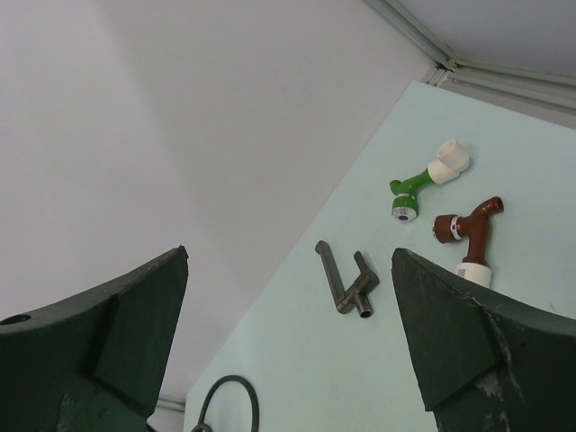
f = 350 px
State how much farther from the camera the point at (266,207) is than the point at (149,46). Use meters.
0.196 m
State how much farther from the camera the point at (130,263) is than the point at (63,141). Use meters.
0.156 m
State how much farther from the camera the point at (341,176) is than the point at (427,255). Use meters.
0.310 m
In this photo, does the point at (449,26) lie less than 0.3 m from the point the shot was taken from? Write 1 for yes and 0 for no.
0
